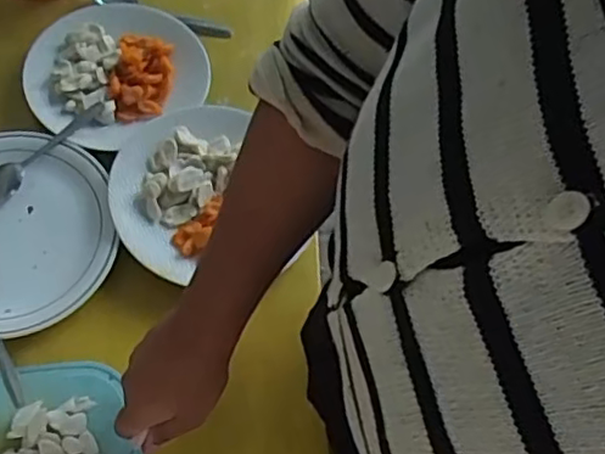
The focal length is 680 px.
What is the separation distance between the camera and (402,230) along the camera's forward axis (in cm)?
27.8

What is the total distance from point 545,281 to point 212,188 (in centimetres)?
47.0

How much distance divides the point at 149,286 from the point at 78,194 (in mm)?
122

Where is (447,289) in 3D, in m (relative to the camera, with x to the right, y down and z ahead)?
(0.049, 0.022, 0.260)

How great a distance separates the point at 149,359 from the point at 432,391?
11.76 inches

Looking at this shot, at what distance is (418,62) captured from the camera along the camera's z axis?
0.944 ft

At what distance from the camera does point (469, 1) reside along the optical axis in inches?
10.40

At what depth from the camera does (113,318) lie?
600mm

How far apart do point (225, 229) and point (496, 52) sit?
26.5 cm

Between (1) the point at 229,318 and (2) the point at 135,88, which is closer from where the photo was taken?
(1) the point at 229,318

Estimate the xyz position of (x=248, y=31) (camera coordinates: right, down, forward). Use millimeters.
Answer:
(-66, -230, 802)

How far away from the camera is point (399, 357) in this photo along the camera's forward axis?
0.916ft

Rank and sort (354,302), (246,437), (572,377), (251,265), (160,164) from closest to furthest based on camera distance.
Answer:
1. (572,377)
2. (354,302)
3. (251,265)
4. (246,437)
5. (160,164)

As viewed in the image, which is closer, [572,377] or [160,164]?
[572,377]

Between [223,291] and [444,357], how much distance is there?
0.255m

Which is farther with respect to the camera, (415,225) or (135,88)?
(135,88)

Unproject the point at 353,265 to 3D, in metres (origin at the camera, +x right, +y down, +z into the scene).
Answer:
(0.020, 0.017, 0.308)

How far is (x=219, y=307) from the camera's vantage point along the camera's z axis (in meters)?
0.494

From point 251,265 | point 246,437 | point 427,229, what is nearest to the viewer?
point 427,229

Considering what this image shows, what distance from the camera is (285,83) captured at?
1.388 feet

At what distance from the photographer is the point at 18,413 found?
54.7 cm

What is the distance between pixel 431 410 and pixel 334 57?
0.714 ft

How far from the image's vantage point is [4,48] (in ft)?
2.503
